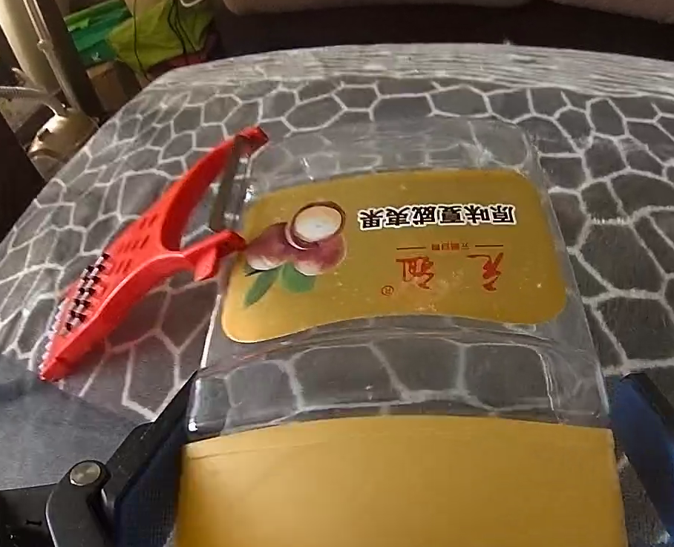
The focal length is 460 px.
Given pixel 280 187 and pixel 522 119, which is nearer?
pixel 280 187

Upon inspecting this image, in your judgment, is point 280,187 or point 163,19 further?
point 163,19

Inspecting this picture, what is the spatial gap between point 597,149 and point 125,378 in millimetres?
236

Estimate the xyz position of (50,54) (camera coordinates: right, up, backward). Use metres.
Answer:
(-0.711, 0.490, -0.846)

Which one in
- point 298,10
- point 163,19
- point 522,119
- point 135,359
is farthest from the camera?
point 163,19

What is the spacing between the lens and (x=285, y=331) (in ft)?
0.310

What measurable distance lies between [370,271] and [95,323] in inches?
4.49

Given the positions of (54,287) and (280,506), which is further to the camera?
(54,287)

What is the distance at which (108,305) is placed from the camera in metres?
0.146

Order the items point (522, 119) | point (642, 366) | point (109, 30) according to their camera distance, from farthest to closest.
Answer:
1. point (109, 30)
2. point (522, 119)
3. point (642, 366)

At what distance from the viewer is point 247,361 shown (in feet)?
0.307

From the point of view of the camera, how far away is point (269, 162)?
0.133 meters

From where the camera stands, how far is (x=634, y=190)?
169 millimetres

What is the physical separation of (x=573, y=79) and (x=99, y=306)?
10.78 inches

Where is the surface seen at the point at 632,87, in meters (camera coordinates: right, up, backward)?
(0.174, 0.112, -0.216)

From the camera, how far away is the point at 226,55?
2.999 ft

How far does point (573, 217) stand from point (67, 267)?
0.254 m

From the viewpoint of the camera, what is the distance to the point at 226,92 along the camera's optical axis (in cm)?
30.4

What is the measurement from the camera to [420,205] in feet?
0.352

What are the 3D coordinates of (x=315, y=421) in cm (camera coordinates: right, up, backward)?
(-0.4, -2.7, -8.1)

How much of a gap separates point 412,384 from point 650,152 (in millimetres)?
188

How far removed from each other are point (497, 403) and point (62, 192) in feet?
1.016

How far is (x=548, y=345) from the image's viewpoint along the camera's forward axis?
0.081 m
